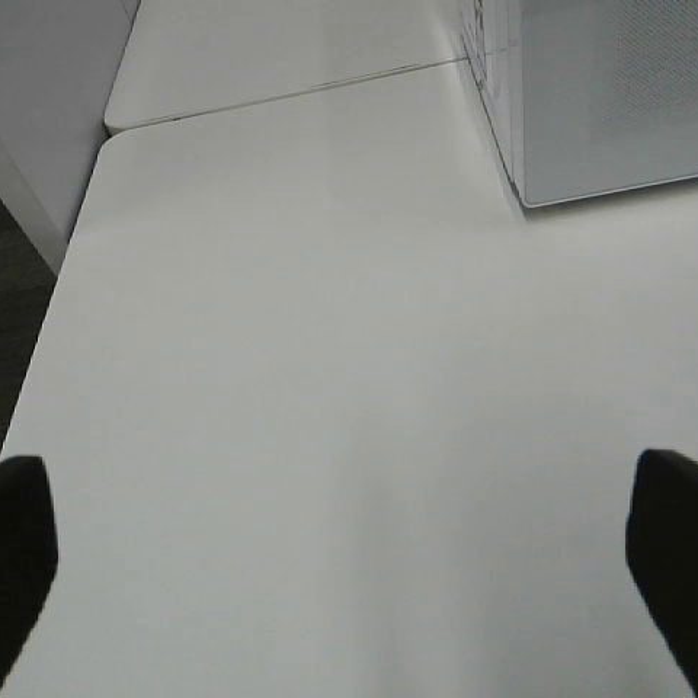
Operator: how far left right up down to get on the microwave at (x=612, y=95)
Robot: Move 6.9 inches right and 1.6 inches up to align with the microwave.
Operator: How far must you still advance to be level with the microwave?
Robot: 14.6 inches in the pointing direction.
